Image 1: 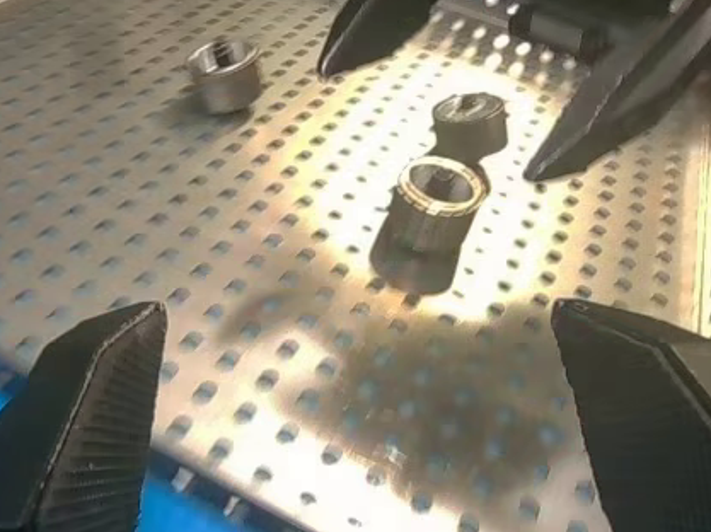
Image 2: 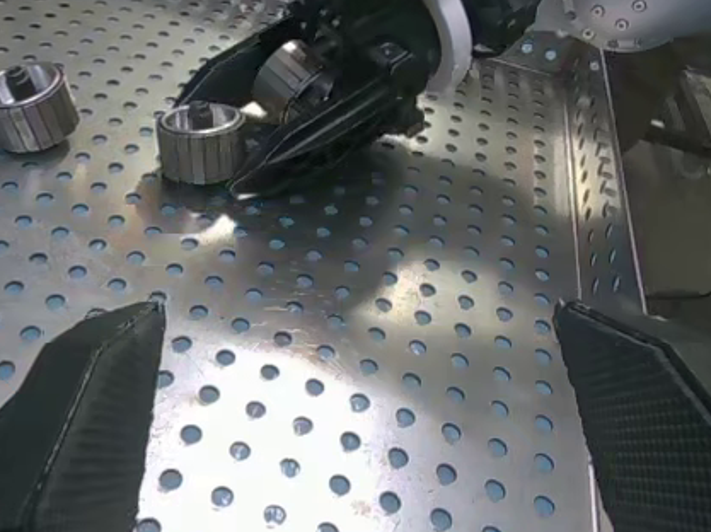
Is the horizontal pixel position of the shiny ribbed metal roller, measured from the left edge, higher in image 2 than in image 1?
No

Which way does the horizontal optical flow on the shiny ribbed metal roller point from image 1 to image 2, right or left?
Left

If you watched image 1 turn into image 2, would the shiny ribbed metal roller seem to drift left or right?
Left

